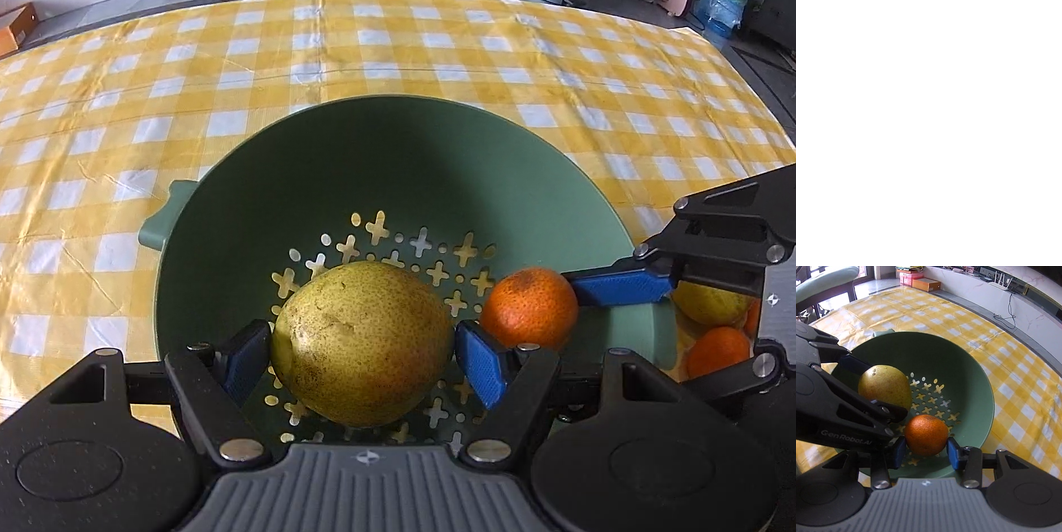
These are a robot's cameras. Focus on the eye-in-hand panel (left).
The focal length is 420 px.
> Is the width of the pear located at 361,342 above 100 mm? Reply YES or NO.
NO
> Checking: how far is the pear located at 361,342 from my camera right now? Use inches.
4.9 in
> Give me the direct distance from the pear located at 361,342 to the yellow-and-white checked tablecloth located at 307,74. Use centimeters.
27.5 cm
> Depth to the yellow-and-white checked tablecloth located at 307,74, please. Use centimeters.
34.1 cm
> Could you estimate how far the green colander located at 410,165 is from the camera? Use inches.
8.9 in
